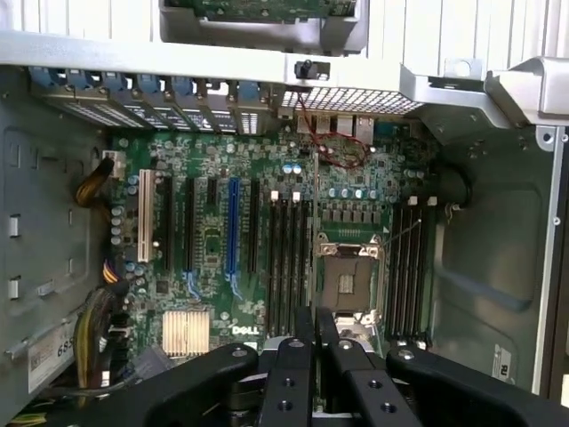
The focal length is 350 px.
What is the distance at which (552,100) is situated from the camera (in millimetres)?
202

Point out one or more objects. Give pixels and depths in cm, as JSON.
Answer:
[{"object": "green motherboard", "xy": [268, 223], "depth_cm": 34.7}, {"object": "white sticker", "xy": [52, 357], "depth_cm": 26.1}]

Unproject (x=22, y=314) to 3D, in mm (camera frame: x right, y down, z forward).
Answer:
(-169, 63, 224)

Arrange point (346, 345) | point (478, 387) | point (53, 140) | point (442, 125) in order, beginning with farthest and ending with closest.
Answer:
point (442, 125)
point (53, 140)
point (346, 345)
point (478, 387)

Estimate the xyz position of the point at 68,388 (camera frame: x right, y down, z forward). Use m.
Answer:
(-0.163, 0.130, 0.263)

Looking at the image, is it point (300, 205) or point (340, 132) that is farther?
point (300, 205)

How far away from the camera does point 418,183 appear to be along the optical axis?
35.7 centimetres

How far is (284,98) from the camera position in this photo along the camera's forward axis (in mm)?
237

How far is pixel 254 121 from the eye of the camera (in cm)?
27.2

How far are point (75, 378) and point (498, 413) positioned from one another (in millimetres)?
313

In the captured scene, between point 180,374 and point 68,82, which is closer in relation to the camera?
point 180,374

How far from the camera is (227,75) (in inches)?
7.39

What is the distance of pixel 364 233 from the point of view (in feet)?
1.167

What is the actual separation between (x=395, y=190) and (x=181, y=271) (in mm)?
228

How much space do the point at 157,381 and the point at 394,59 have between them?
0.380 m

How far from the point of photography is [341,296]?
0.358 metres

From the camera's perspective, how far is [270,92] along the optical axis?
224 mm

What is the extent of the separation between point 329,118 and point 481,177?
0.465ft
